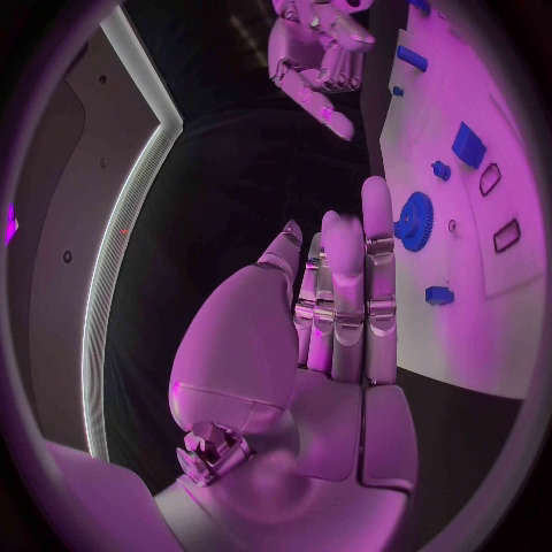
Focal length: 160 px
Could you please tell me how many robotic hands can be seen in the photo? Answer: There are two robotic hands in view.
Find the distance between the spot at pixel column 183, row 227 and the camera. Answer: 74.1cm
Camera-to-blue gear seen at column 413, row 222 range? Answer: 13.9cm
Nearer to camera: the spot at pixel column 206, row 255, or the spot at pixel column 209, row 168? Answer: The spot at pixel column 206, row 255
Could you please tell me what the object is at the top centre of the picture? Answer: It is a robotic hand with jointed fingers.
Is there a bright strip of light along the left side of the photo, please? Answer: Yes, a bright white strip of light runs along the left side.
